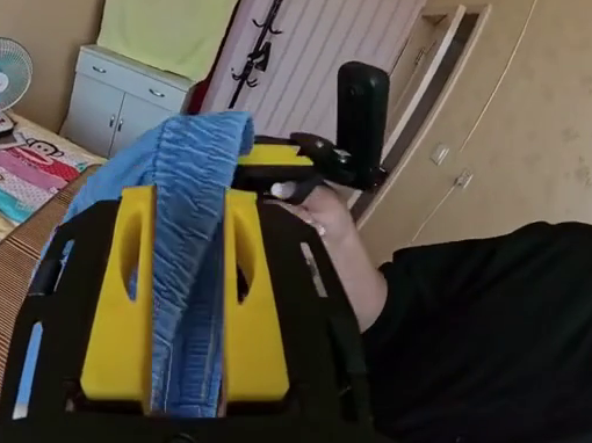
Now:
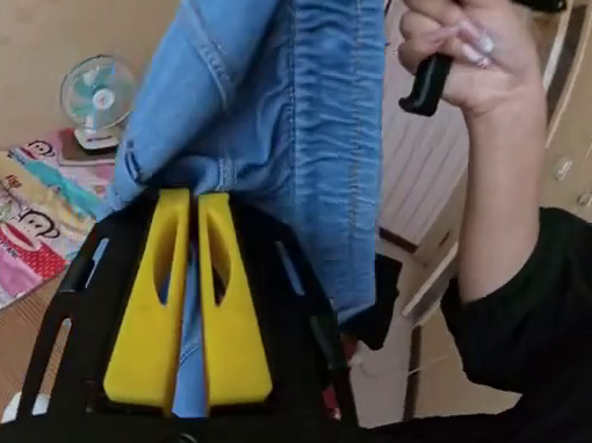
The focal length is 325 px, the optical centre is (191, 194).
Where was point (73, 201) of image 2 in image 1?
out of view
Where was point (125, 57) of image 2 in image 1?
[19, 39]
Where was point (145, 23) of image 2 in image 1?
out of view
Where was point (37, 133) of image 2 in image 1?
out of view
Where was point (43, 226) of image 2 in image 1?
out of view
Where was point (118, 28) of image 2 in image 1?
[13, 3]
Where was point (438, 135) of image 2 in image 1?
[323, 113]
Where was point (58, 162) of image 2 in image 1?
out of view
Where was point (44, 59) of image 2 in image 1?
out of view
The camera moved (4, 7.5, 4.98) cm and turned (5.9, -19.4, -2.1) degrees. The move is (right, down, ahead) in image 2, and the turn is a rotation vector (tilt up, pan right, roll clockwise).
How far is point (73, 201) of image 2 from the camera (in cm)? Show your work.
Same point in image 1: out of view, so can't triangulate
Estimated depth ≈ 144.0 cm
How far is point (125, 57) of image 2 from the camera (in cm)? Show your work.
Same point in image 1: (19, 39)
Lens distortion: too large to triangulate
Estimated depth ≈ 211.0 cm
